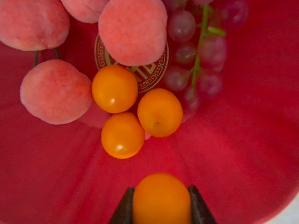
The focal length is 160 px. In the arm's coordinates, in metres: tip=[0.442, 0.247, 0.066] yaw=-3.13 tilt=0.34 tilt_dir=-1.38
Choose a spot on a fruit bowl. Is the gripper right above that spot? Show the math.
Fruit bowl: pixel (274, 90)
Going straight down, the gripper lands at: (160, 196)
Error right in the image ≈ 0.068 m
Error up in the image ≈ 0.056 m
Image right, in the arm's axes = (cos(yaw), sin(yaw)) = (cos(-3.13), sin(-3.13)) = (-1.000, -0.012)
Image up, in the arm's axes = (-sin(yaw), cos(yaw)) = (0.012, -1.000)
Move = error right × image right + error up × image up = 0.068 × (-1.000, -0.012) + 0.056 × (0.012, -1.000) = (-0.067, -0.057) m
Target = tip + move = (0.442, 0.247) + (-0.067, -0.057) = (0.375, 0.190) m
Length of the move = √((-0.067)² + (-0.057)²) = 0.088 m
Lined up (within 0.02 m)? 0.088 ≥ 0.02, so no
